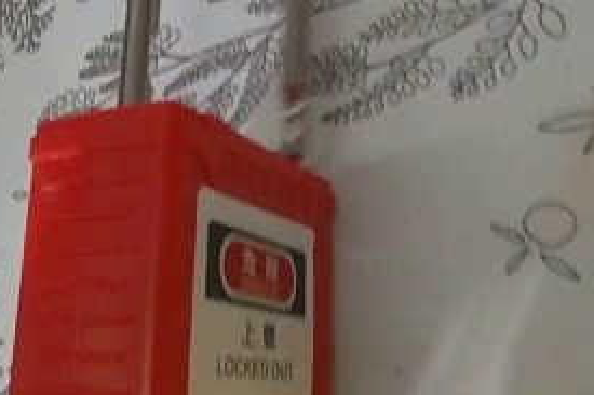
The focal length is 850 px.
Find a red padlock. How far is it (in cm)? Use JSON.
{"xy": [165, 355], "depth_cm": 7.9}
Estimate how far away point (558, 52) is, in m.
0.104
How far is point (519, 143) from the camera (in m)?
0.104
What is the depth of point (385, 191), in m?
0.111
